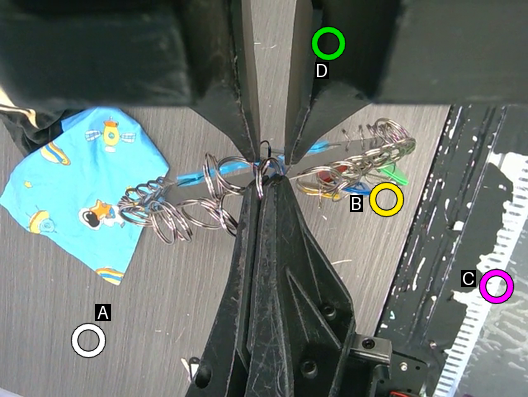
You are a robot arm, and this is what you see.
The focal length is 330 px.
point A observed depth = 22.9 in.
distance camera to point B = 17.4 in.
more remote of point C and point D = Point C.
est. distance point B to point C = 7.4 in.
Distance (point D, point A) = 27.1 in.
